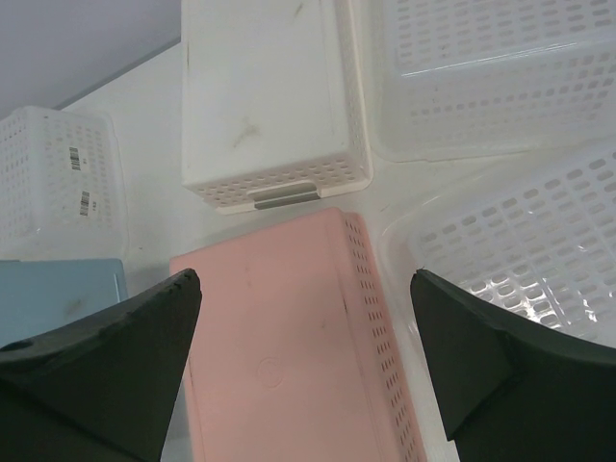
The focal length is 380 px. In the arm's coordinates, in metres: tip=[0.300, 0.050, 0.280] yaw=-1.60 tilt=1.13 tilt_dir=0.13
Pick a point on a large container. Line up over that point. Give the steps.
Large container: at (295, 377)
Going straight down, the gripper lands at: (390, 303)
Error right in the picture ≈ -0.073 m
Error up in the picture ≈ -0.065 m
Picture right, in the arm's axes = (cos(yaw), sin(yaw)) = (cos(-1.60), sin(-1.60)) = (-0.029, -1.000)
Picture up, in the arm's axes = (-sin(yaw), cos(yaw)) = (1.000, -0.029)
Move = error right × picture right + error up × picture up = -0.073 × (-0.029, -1.000) + (-0.065) × (1.000, -0.029) = (-0.063, 0.075) m
New position = tip + move = (0.300, 0.050) + (-0.063, 0.075) = (0.237, 0.125) m
Length of the move = √((-0.063)² + 0.075²) = 0.098 m
Lined up to begin with (within 0.02 m)? 0.098 ≥ 0.02, so no
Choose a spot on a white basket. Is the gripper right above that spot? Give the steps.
White basket: at (63, 206)
Going straight down, the gripper lands at: (390, 303)
Error right in the picture ≈ -0.392 m
Error up in the picture ≈ 0.122 m
Picture right, in the arm's axes = (cos(yaw), sin(yaw)) = (cos(-1.60), sin(-1.60)) = (-0.029, -1.000)
Picture up, in the arm's axes = (-sin(yaw), cos(yaw)) = (1.000, -0.029)
Move = error right × picture right + error up × picture up = -0.392 × (-0.029, -1.000) + 0.122 × (1.000, -0.029) = (0.133, 0.388) m
New position = tip + move = (0.300, 0.050) + (0.133, 0.388) = (0.433, 0.438) m
Length of the move = √(0.133² + 0.388²) = 0.410 m
Lined up (within 0.02 m)? 0.410 ≥ 0.02, so no
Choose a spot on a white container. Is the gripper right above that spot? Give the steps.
White container: at (274, 134)
Going straight down, the gripper lands at: (390, 303)
Error right in the picture ≈ -0.097 m
Error up in the picture ≈ 0.165 m
Picture right, in the arm's axes = (cos(yaw), sin(yaw)) = (cos(-1.60), sin(-1.60)) = (-0.029, -1.000)
Picture up, in the arm's axes = (-sin(yaw), cos(yaw)) = (1.000, -0.029)
Move = error right × picture right + error up × picture up = -0.097 × (-0.029, -1.000) + 0.165 × (1.000, -0.029) = (0.168, 0.092) m
New position = tip + move = (0.300, 0.050) + (0.168, 0.092) = (0.468, 0.142) m
Length of the move = √(0.168² + 0.092²) = 0.192 m
Lined up (within 0.02 m)? 0.192 ≥ 0.02, so no
